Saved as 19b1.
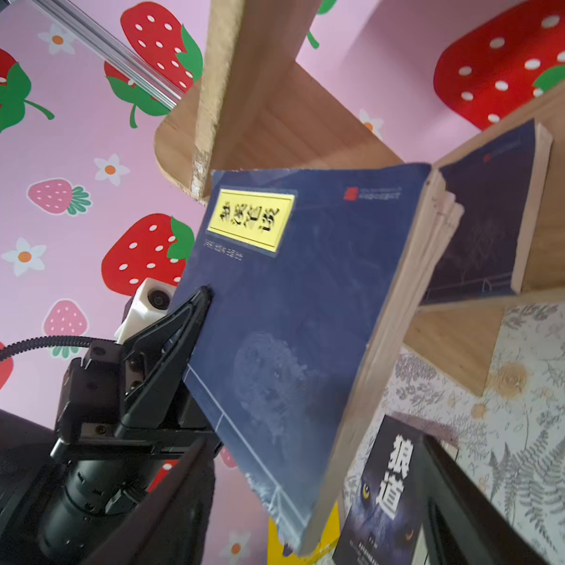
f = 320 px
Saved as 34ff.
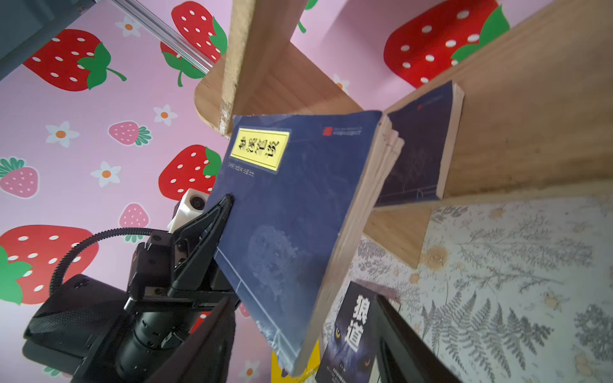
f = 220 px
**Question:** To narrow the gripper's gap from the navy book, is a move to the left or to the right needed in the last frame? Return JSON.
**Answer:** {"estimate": "right"}

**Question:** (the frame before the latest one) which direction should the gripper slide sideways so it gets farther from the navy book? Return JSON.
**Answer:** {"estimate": "left"}

